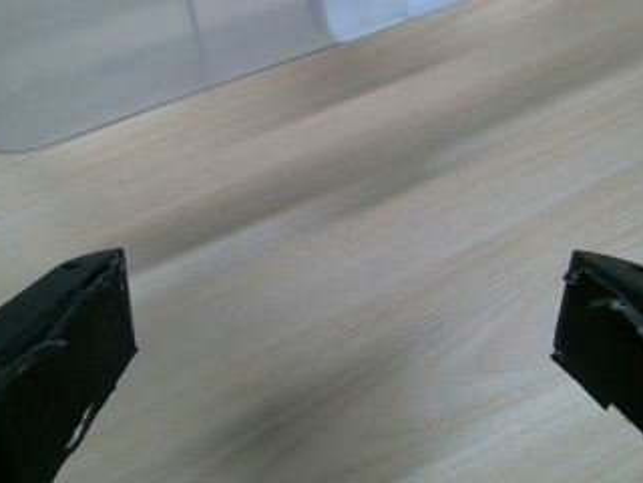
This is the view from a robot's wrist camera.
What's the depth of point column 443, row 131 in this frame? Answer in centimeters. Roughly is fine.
18 cm

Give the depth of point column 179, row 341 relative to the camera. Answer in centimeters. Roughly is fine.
14 cm

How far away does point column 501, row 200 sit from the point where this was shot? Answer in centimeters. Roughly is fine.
17 cm

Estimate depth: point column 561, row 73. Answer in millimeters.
189 mm

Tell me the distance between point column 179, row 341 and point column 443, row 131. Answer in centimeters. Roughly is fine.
13 cm

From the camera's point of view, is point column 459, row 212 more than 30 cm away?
no

